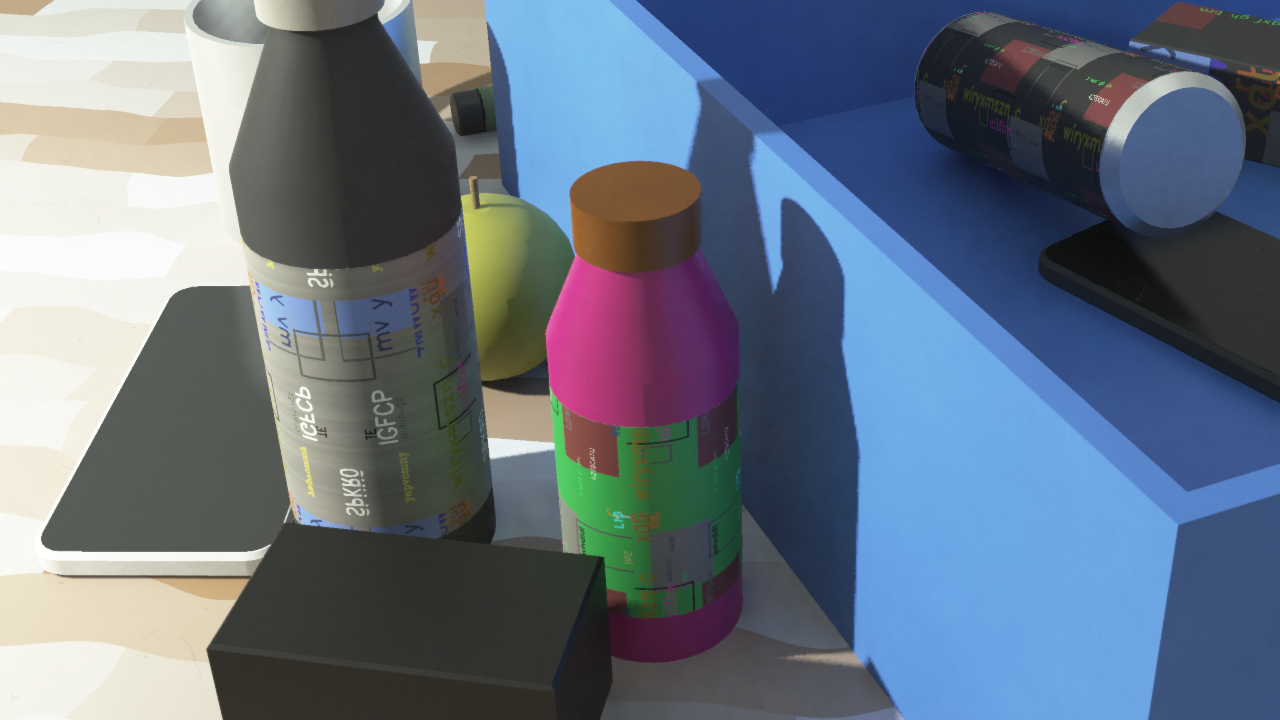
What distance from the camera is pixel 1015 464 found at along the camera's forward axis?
0.345m

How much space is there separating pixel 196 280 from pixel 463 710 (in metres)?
0.281

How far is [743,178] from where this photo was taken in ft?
1.454

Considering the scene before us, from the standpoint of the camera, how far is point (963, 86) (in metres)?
0.626

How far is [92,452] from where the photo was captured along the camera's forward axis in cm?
52.4

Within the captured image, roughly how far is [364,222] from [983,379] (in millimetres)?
153

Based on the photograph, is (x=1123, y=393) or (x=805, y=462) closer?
(x=805, y=462)

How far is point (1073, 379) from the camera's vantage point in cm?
54.3

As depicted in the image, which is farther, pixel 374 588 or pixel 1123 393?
pixel 1123 393

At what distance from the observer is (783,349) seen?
44.5 centimetres

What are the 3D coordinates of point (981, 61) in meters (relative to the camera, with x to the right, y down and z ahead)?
(0.120, -0.105, 0.621)

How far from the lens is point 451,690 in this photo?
390mm

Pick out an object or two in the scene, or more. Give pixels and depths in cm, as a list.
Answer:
- block [413,631]: 40.0 cm
- bottle [649,412]: 40.7 cm

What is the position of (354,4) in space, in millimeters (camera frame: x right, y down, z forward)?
(-65, -81, 403)

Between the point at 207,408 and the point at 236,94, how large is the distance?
12.4 cm

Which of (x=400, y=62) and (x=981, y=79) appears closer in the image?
(x=400, y=62)

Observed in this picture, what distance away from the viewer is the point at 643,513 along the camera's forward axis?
16.65 inches

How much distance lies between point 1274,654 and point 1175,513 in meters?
0.047
